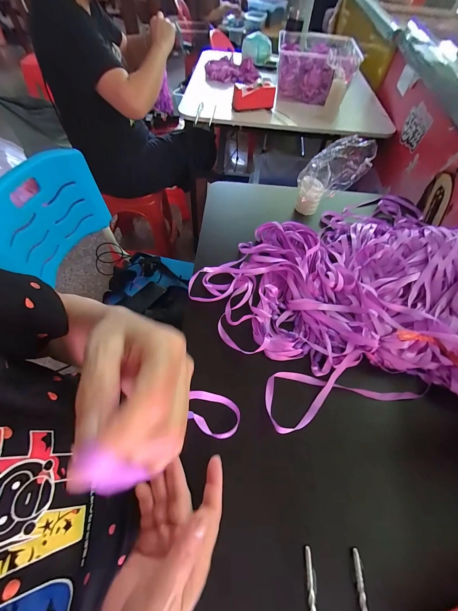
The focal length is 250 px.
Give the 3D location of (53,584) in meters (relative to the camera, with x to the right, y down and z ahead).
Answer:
(-0.134, 0.213, 0.189)

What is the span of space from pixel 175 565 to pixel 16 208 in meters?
0.71

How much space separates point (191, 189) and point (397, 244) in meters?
1.11

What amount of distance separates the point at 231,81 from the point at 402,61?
807 mm

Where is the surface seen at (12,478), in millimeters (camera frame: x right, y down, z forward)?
(-153, 122, 175)

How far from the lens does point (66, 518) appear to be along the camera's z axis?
0.679 feet

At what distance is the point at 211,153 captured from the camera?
43.50 inches

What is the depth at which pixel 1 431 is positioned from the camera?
0.18m

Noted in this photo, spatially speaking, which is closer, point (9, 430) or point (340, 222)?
point (9, 430)

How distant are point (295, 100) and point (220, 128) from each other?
382 mm

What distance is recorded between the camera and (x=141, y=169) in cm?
120.0

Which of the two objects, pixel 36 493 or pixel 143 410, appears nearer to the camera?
pixel 143 410

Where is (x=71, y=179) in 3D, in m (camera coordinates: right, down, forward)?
(-0.414, -0.330, 0.652)

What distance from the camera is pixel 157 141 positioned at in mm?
1043

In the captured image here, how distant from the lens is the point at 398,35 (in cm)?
116.8

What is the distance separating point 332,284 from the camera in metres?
0.40

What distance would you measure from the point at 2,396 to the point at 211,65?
1533mm

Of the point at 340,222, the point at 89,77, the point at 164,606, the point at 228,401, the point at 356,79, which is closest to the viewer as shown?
the point at 164,606

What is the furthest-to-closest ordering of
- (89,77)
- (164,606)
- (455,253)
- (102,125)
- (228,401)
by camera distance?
(102,125) > (89,77) > (455,253) > (228,401) > (164,606)

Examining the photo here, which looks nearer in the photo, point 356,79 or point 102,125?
point 102,125

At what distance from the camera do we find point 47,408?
216 mm

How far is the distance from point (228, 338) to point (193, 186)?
1124 mm

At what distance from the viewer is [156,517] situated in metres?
0.24
